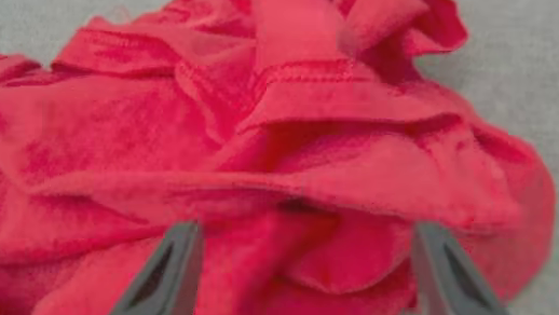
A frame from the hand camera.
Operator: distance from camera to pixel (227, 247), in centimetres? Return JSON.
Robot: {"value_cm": 15.3}
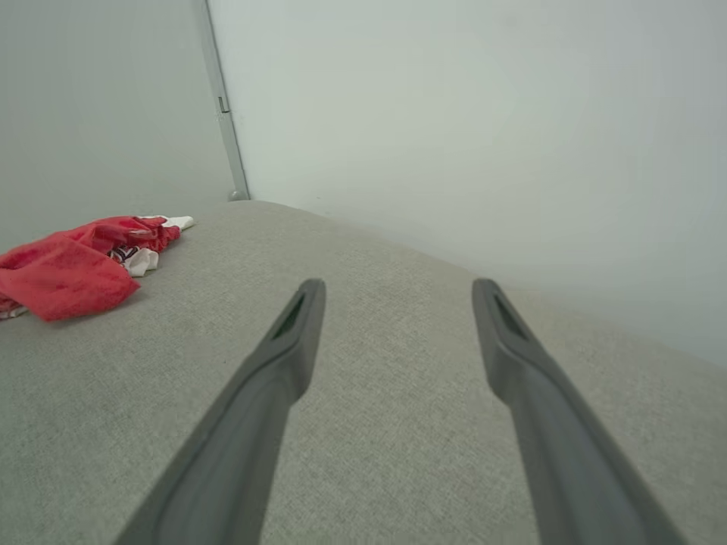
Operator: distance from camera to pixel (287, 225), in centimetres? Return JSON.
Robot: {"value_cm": 53.7}
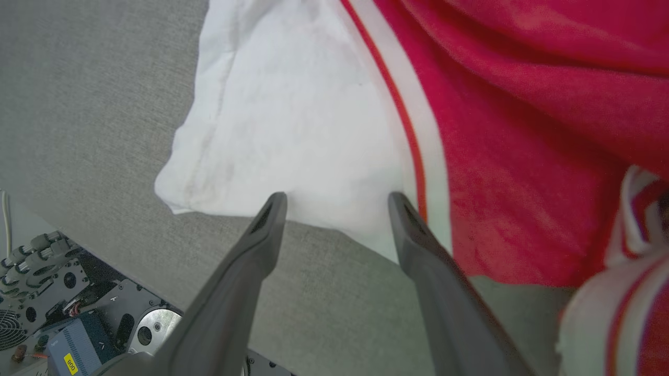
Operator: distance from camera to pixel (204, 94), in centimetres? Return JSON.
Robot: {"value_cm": 12.3}
